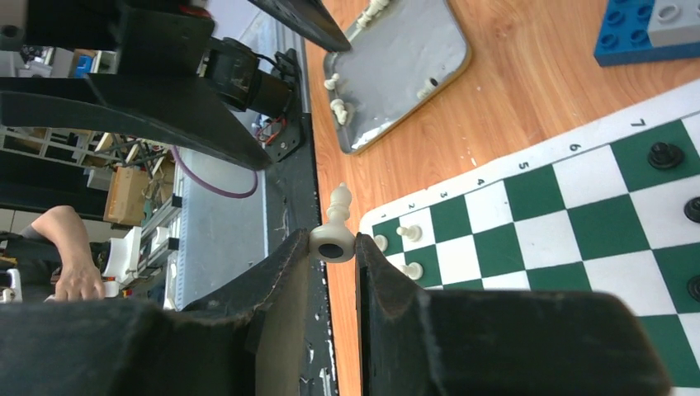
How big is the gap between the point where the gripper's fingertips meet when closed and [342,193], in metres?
0.022

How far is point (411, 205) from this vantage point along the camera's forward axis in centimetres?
35.4

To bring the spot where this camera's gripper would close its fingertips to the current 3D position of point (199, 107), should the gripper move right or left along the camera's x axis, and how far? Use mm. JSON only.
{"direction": "left", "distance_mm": 79}

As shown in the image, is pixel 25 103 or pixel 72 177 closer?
pixel 25 103

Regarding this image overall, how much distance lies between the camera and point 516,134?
0.291 meters

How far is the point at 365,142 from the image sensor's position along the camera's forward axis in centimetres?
42.3

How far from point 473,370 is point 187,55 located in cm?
22.3

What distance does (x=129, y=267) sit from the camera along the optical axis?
100.0 centimetres

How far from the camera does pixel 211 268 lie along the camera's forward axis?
673 millimetres

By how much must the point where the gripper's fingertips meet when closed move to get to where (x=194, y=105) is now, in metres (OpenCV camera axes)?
(-0.081, -0.070, 0.053)

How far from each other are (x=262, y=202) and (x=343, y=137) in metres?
0.202

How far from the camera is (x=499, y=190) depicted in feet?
0.949

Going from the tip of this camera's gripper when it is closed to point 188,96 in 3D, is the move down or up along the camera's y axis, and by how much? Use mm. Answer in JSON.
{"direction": "up", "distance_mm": 75}

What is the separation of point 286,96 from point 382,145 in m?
0.225

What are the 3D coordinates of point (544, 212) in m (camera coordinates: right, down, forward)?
(0.146, 0.012, 0.260)

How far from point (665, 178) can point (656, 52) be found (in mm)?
80

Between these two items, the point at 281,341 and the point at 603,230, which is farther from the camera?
the point at 603,230

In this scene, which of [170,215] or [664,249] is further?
[170,215]

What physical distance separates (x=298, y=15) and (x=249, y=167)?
0.292ft

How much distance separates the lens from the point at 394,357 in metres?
0.051

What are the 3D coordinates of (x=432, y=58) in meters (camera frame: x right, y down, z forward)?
(0.090, -0.144, 0.370)

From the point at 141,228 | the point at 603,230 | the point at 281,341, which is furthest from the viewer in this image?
the point at 141,228

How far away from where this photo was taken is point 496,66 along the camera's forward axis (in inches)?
12.46

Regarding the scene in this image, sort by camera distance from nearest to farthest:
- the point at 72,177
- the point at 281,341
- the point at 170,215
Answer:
the point at 281,341 → the point at 170,215 → the point at 72,177

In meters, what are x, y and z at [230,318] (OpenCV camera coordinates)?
(-0.018, 0.019, 0.055)

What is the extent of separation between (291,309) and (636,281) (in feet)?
0.729

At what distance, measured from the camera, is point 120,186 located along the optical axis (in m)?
3.269
